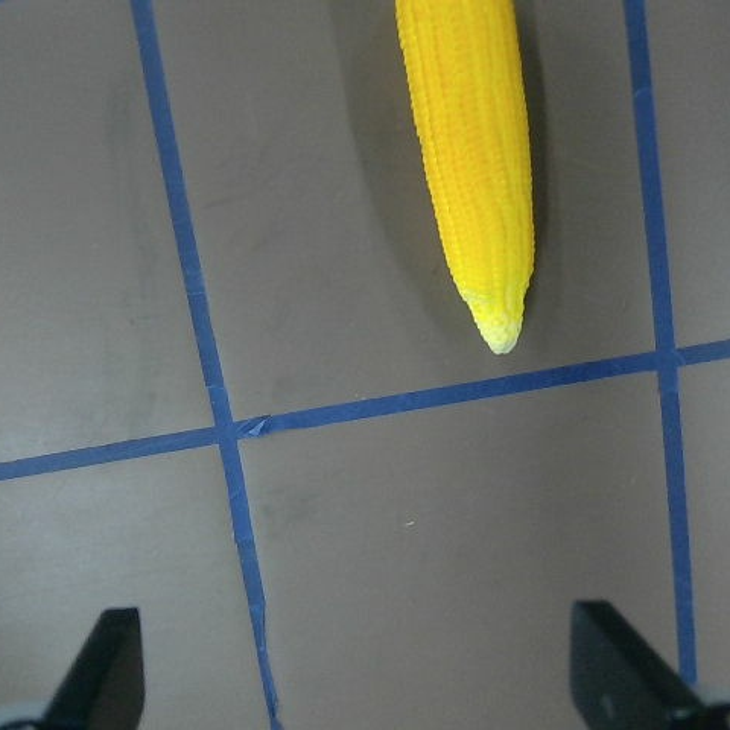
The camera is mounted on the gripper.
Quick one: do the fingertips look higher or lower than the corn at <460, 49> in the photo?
Lower.
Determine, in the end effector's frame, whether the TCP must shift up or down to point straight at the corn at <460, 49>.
Up.
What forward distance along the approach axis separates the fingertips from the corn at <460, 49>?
About 16.6 cm.
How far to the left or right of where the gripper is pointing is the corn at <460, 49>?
Right: 5.6 cm.
